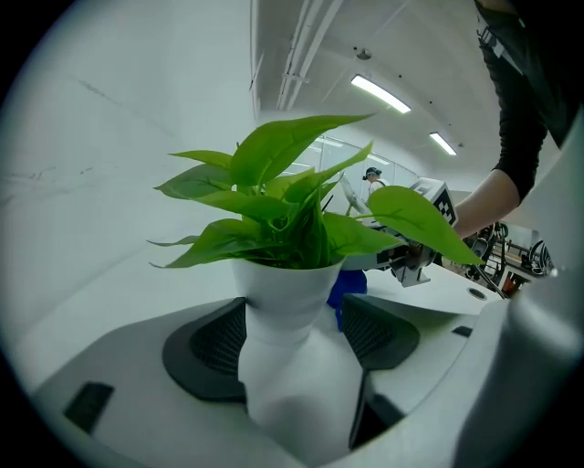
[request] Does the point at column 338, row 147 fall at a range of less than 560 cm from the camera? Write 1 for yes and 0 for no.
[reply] 1
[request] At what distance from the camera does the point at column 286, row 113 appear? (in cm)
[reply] Maybe 195.7 cm.
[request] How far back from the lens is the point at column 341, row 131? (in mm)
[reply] That's 2225 mm.
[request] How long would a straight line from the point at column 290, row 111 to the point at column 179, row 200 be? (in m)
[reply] My estimate is 2.585 m.
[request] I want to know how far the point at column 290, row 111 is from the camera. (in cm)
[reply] Its depth is about 195.4 cm.
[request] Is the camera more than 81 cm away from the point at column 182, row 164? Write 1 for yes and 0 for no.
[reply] 0
